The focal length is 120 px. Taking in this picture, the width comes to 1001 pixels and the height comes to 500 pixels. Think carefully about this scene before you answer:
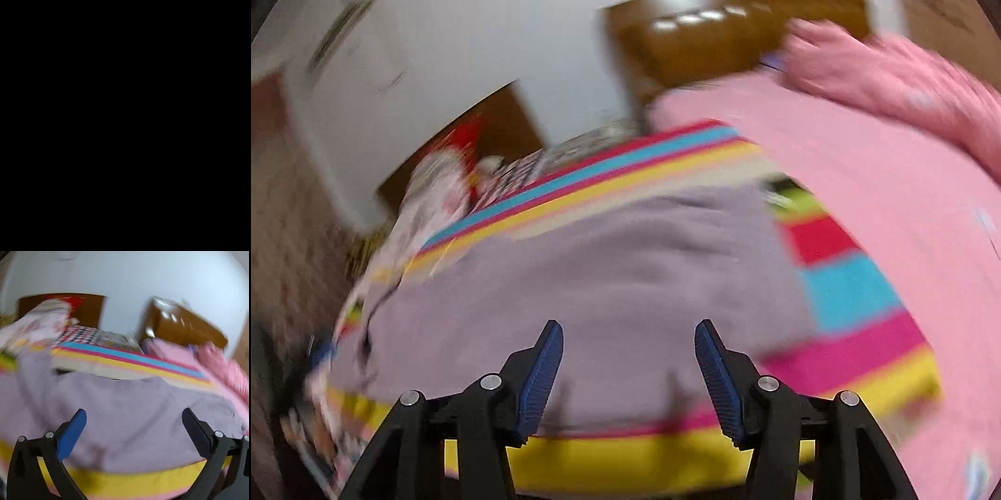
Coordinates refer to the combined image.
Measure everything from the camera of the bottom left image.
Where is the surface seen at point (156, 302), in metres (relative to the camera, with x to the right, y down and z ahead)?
(0.388, -0.948, 1.284)

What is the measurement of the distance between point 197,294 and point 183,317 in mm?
536

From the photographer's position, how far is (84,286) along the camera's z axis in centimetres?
113.3

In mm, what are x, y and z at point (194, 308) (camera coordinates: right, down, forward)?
(1069, -1071, 1388)

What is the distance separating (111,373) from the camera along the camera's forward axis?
0.360m

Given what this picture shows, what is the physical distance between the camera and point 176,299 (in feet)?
4.329

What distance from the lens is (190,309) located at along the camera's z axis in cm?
140.3

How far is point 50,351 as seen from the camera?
38.1 cm

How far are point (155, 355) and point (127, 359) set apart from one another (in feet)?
2.336

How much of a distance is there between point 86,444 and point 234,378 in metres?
1.295

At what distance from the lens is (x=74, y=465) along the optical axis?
128 mm

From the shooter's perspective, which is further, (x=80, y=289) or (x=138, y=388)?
(x=80, y=289)

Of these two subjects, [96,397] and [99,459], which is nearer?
[99,459]

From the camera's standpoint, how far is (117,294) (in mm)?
1253

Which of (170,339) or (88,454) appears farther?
(170,339)

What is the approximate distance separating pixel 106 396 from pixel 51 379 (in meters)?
0.149

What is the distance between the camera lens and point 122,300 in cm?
130.5

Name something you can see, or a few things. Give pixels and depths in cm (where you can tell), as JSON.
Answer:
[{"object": "striped sheet", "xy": [127, 481]}, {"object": "mauve pants", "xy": [119, 410], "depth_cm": 24.6}]
